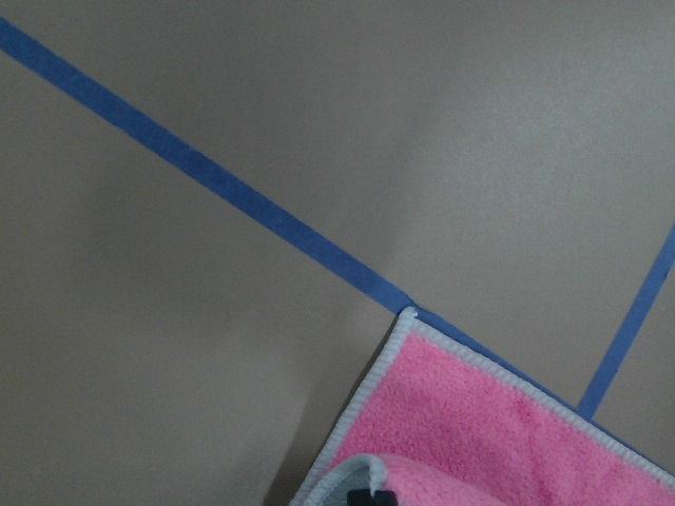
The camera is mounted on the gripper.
Operator: How far are the point at (303, 63) and the point at (171, 111) from each other? [centimeters] A rough figure will do.
Robot: 6
Operator: what depth is the point at (171, 111) at
[centimeters] A rough figure will do.
Robot: 19
Operator: Looking from the camera, how much further away is the point at (640, 216) than the point at (282, 411)? [centimeters] A rough figure will do.
Robot: 3
Operator: Less than 9.3 centimetres between the lens and the point at (454, 211)? Write 1 for yes and 0 for no.
Robot: 0
Operator: Please tell me the depth of the point at (215, 30) as seen from the camera. [centimeters] A rough figure will do.
Robot: 20
Operator: Compute the depth of the point at (303, 63) in camera coordinates. [centimeters] A rough figure will do.
Robot: 20
Operator: How far is it from the point at (640, 216) over to the point at (454, 211)? [centimeters] A rough figure will do.
Robot: 10
